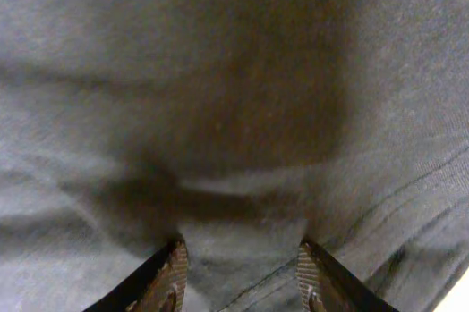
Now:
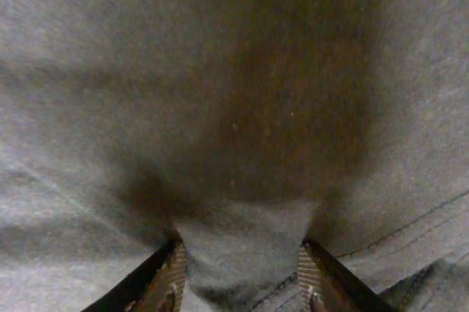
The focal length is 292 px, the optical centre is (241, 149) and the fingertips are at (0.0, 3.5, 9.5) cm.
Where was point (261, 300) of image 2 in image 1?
[246, 290]
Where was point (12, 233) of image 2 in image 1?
[2, 231]
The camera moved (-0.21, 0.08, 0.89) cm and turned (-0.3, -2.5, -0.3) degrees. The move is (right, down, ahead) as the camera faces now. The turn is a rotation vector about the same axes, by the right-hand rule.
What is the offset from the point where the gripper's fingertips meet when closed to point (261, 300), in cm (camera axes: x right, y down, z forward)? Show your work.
Same point in image 1: (246, 290)
Lens distortion: small, but the shift is too small to rely on once the turn is undone
Depth by eye ≈ 11.2 cm
Right of the camera = (x − centre x) × depth ÷ focal length = (261 − 241) × 11.2 ÷ 292 = 0.8 cm
Down from the camera = (y − centre y) × depth ÷ focal length = (300 − 149) × 11.2 ÷ 292 = 5.8 cm
From the fingertips = (right, down, depth) − fingertips = (0.8, 5.8, 11.2) − (0.0, 3.5, 9.5) = (0.8, 2.3, 1.7) cm
If I closed now, would that point be between the fingertips? no
